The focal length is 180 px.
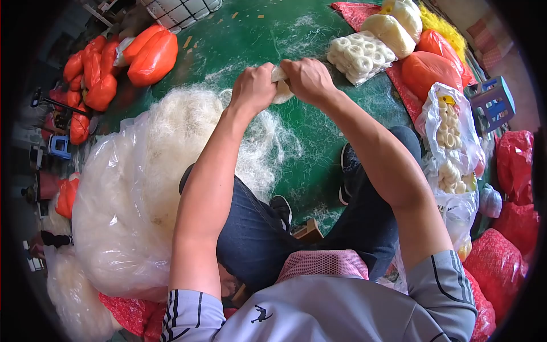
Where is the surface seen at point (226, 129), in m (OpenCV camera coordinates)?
(-0.086, -0.071, 0.276)

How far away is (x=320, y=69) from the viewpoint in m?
0.29

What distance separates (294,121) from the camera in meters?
0.81

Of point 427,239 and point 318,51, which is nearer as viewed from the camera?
point 427,239

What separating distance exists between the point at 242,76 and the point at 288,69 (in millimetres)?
88

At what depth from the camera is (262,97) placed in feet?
0.97

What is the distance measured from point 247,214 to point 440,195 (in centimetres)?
95.3

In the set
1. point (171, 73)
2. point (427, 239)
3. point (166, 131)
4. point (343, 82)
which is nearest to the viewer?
point (427, 239)

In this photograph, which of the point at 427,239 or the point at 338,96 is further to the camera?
the point at 338,96

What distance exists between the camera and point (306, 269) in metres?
0.32

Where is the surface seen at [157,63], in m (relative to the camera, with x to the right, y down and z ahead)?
(-0.813, -0.732, 0.805)

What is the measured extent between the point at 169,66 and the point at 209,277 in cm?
132.2

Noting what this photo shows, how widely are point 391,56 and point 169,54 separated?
1.42 meters

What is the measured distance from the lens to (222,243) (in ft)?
1.09

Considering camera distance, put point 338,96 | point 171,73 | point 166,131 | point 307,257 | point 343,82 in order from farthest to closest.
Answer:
point 171,73 > point 343,82 > point 166,131 > point 307,257 > point 338,96

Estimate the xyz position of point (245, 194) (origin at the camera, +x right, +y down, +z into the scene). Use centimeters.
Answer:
(-7.2, 4.9, 37.6)

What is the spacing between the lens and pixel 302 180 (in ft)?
2.68

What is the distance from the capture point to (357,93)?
811 mm

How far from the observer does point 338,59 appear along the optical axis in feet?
2.50

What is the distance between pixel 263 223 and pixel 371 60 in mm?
897

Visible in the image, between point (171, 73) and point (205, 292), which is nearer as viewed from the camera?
point (205, 292)

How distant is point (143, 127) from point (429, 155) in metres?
1.50

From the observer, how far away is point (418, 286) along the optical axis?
134 mm
